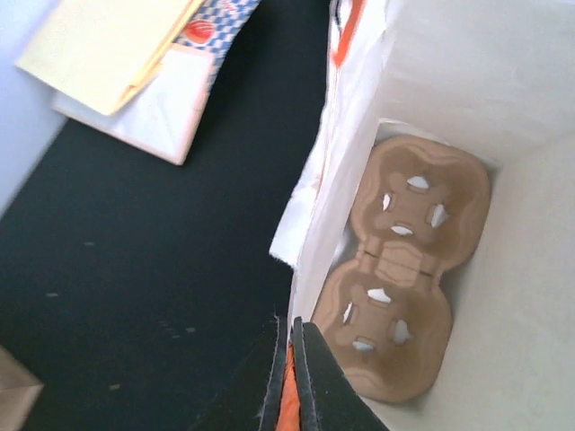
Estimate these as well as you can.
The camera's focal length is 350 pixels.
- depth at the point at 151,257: 44.5cm
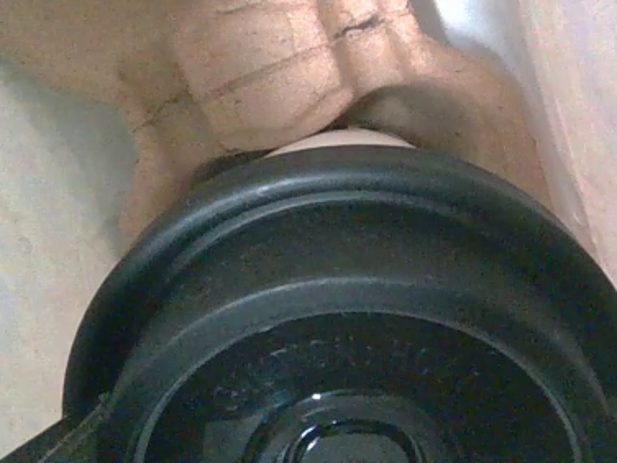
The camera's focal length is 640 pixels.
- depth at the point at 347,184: 8.8cm
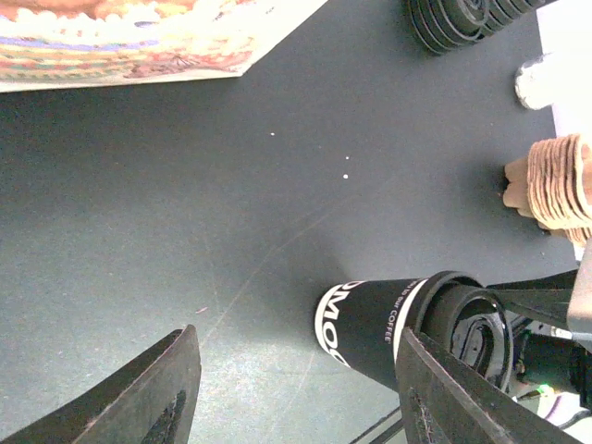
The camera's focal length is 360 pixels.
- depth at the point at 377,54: 36.1cm
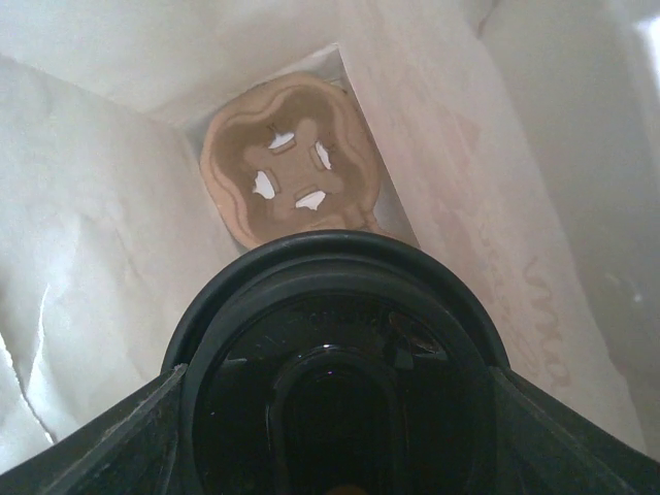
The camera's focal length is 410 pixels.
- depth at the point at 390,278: 8.7cm
